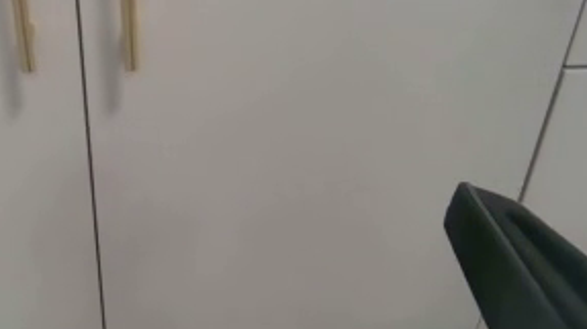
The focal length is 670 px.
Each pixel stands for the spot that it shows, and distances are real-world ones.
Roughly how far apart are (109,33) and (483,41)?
0.981ft

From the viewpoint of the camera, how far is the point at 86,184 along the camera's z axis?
57.3 cm

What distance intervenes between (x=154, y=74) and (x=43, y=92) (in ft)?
0.301

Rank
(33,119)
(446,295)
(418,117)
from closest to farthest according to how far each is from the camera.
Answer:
(33,119) → (418,117) → (446,295)

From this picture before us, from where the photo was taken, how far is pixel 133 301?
0.644m

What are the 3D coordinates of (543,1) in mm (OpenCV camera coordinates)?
(186, -124, 584)

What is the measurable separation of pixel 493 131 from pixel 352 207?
0.134m

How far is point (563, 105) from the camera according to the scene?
63.3 centimetres

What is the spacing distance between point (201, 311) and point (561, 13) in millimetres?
405

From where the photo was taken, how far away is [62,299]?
62.5 centimetres

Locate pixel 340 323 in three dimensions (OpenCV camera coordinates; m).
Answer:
(0.046, 0.168, 0.709)

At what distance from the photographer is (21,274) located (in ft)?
1.977

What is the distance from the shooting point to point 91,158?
1.849ft

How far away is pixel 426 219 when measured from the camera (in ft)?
2.176

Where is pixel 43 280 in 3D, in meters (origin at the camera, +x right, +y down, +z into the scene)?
(-0.242, 0.112, 0.610)

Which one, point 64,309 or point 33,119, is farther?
point 64,309

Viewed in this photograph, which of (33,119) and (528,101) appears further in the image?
(528,101)

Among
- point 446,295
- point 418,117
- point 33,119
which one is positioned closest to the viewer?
point 33,119

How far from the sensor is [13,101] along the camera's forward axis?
1.717ft

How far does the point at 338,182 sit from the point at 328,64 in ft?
0.371

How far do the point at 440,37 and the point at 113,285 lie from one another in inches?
14.30

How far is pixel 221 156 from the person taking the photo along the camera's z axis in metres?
0.588
